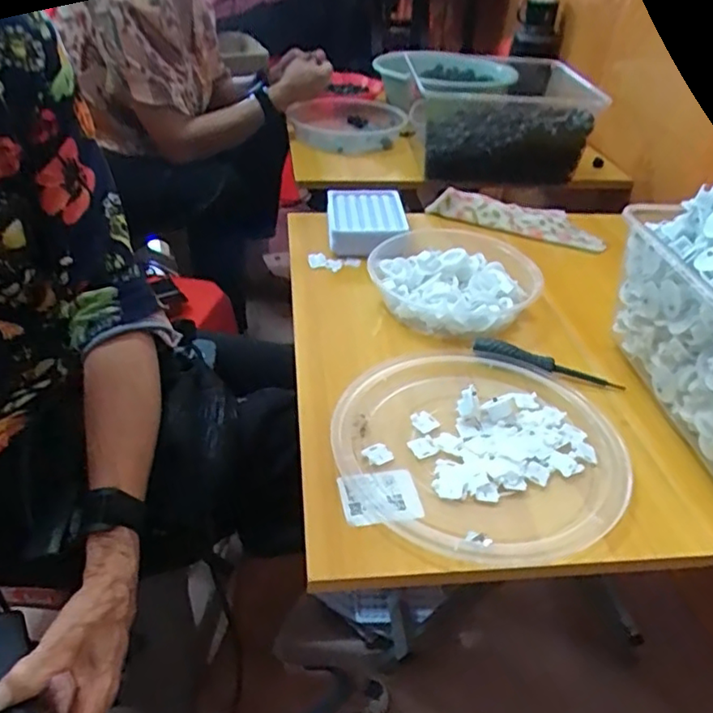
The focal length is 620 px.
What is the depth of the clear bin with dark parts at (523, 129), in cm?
116.6
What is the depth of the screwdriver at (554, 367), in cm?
61.5
